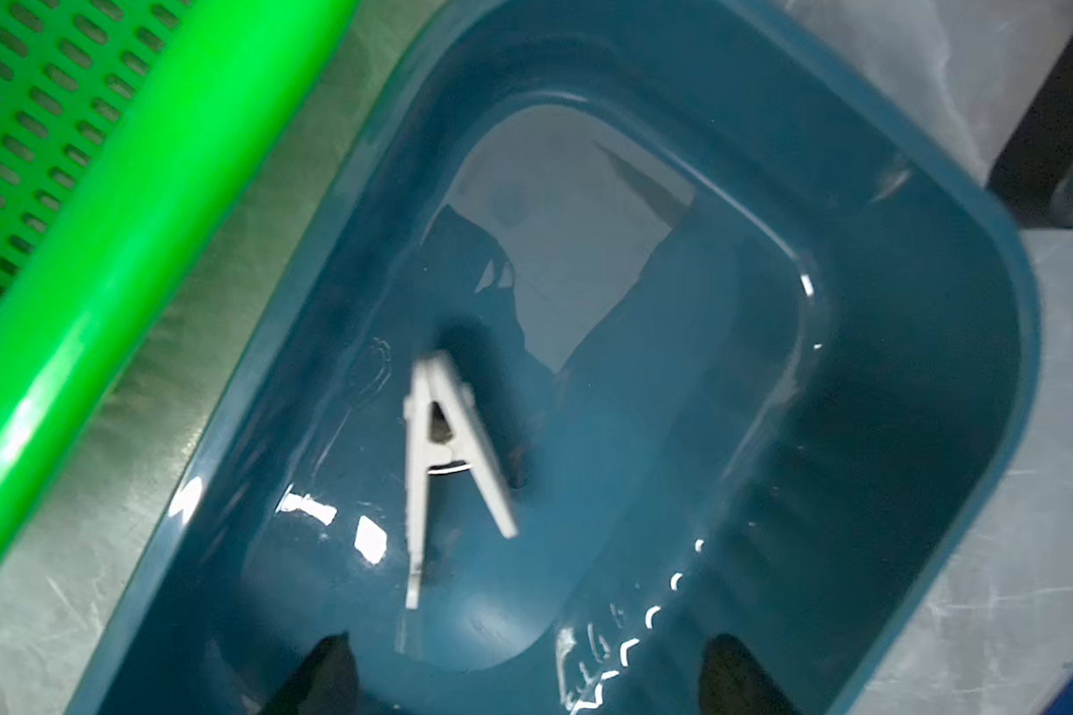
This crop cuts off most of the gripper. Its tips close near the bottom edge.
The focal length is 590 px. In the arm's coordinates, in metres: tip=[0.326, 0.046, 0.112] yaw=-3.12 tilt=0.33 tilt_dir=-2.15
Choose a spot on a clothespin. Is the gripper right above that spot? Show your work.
Clothespin: pixel (443, 459)
Spot straight below the gripper: (480, 458)
Error right in the picture ≈ -0.011 m
Error up in the picture ≈ -0.001 m
Picture right, in the arm's axes = (cos(yaw), sin(yaw)) = (cos(-3.12), sin(-3.12)) = (-1.000, -0.022)
Picture up, in the arm's axes = (-sin(yaw), cos(yaw)) = (0.022, -1.000)
Move = error right × picture right + error up × picture up = -0.011 × (-1.000, -0.022) + (-0.001) × (0.022, -1.000) = (0.011, 0.001) m
New position = tip + move = (0.326, 0.046) + (0.011, 0.001) = (0.337, 0.047) m
Length of the move = √(0.011² + 0.001²) = 0.011 m
Lined up (within 0.02 m)? 0.011 < 0.02, so yes
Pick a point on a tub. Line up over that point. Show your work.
Tub: pixel (960, 331)
Spot straight below the gripper: (480, 458)
Error right in the picture ≈ 0.119 m
Error up in the picture ≈ 0.040 m
Picture right, in the arm's axes = (cos(yaw), sin(yaw)) = (cos(-3.12), sin(-3.12)) = (-1.000, -0.022)
Picture up, in the arm's axes = (-sin(yaw), cos(yaw)) = (0.022, -1.000)
Move = error right × picture right + error up × picture up = 0.119 × (-1.000, -0.022) + 0.040 × (0.022, -1.000) = (-0.118, -0.043) m
New position = tip + move = (0.326, 0.046) + (-0.118, -0.043) = (0.208, 0.003) m
Length of the move = √((-0.118)² + (-0.043)²) = 0.126 m
Lined up to begin with (within 0.02 m)? 0.126 ≥ 0.02, so no
